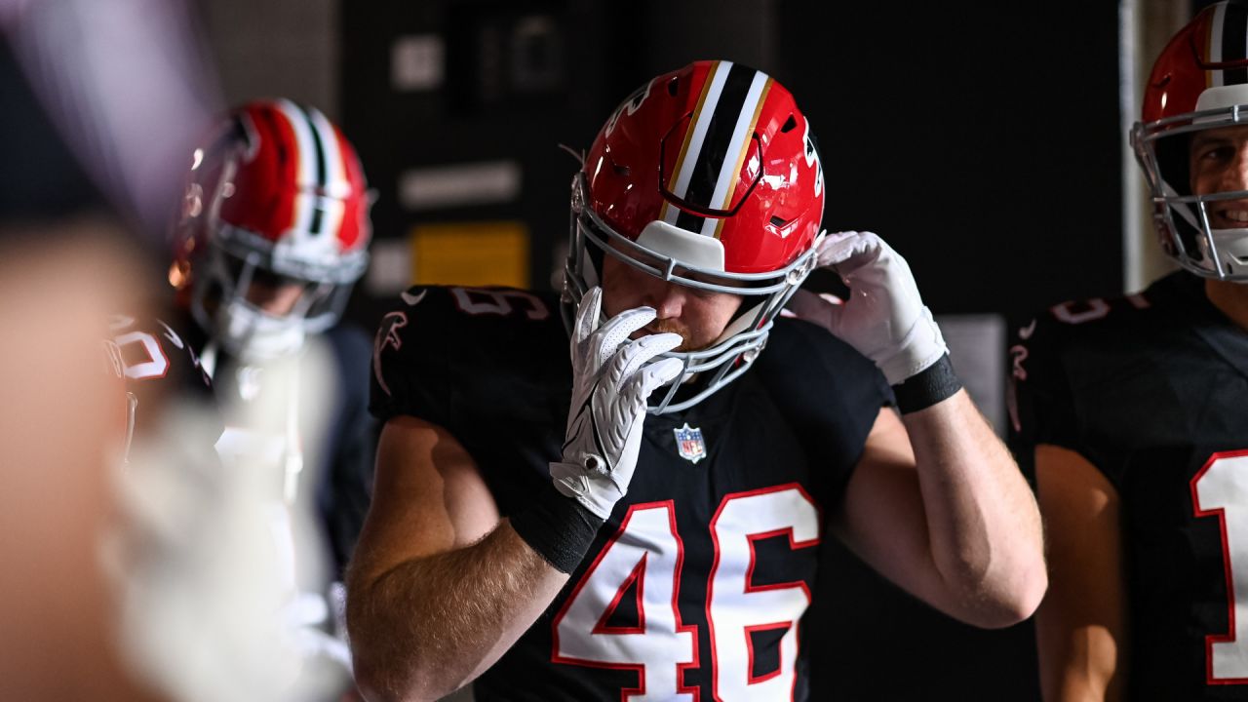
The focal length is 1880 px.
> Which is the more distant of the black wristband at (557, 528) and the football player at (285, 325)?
The football player
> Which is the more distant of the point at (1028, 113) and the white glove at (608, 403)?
The point at (1028, 113)
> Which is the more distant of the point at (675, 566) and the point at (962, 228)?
The point at (962, 228)
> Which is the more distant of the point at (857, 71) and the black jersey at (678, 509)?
The point at (857, 71)
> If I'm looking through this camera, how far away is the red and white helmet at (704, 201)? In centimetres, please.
Around 178 centimeters
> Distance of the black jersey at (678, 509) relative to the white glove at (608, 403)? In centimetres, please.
Around 19 centimeters
